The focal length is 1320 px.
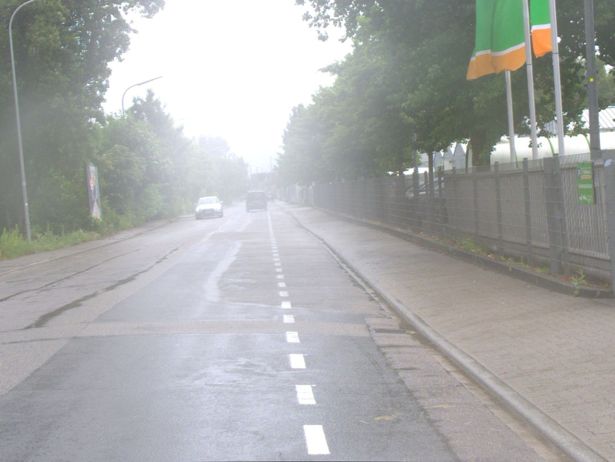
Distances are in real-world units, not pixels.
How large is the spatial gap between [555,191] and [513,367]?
8357 millimetres

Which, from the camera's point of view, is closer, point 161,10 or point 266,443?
point 266,443

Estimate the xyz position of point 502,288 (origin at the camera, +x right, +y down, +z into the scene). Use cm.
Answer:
(284, 83, 1922)

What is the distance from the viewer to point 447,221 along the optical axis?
103 ft

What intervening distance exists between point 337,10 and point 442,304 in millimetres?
11687

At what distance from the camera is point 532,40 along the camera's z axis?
22.8 meters

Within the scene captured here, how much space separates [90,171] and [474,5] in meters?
36.7

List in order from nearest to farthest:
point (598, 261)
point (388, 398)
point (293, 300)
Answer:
1. point (388, 398)
2. point (598, 261)
3. point (293, 300)

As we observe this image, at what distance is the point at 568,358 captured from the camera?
38.4 feet

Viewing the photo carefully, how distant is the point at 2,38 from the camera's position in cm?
5919

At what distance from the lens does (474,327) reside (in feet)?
49.7

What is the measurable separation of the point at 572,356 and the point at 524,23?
12.2m

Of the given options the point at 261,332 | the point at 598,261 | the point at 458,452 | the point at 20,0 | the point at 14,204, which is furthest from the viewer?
the point at 14,204

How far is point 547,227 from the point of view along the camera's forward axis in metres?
20.7

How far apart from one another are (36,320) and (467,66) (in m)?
13.1

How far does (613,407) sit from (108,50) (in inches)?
2174

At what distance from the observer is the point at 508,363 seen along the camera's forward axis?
38.9 ft

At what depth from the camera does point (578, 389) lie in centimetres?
1016

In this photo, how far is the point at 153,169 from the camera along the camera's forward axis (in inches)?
3101

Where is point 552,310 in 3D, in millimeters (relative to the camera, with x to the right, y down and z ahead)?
(2890, 929, 15550)

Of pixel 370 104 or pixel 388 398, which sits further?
pixel 370 104

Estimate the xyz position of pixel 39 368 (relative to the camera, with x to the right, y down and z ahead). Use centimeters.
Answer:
(-243, 124, 1197)

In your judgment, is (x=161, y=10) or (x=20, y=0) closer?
(x=20, y=0)
